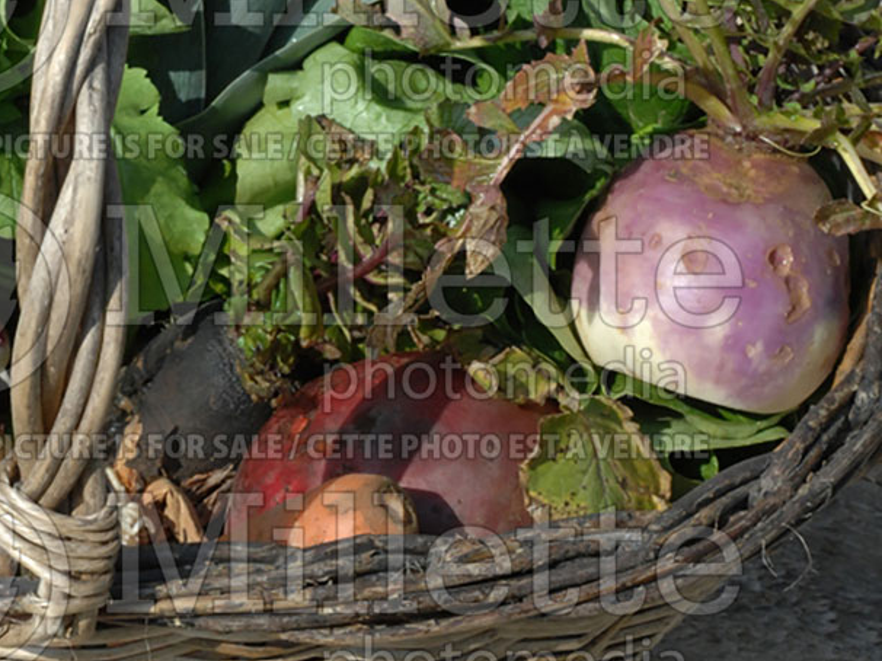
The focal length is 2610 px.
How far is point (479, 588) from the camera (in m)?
0.71
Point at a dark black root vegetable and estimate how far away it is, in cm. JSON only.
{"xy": [189, 399], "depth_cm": 85.6}
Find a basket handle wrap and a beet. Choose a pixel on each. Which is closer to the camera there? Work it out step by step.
Basket handle wrap: pixel (77, 74), depth ≈ 65.5 cm
Beet: pixel (393, 443), depth ≈ 81.5 cm
Depths: 65.5 < 81.5
Answer: basket handle wrap
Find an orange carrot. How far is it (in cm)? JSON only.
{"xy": [351, 511], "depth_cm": 77.2}
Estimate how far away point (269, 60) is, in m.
0.88
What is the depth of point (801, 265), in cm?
79.4
